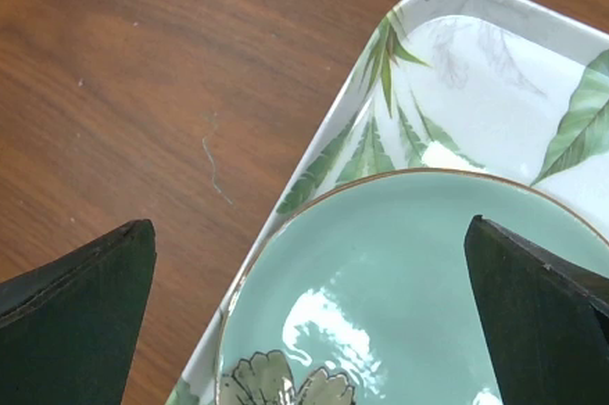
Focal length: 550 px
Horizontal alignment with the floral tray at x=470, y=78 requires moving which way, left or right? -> right
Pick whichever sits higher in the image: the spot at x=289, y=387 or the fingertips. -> the fingertips
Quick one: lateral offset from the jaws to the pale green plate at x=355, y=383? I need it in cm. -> 2.1 to the right
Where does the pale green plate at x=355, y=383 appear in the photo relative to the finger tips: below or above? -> below
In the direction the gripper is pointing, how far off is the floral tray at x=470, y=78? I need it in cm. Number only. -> 12.5
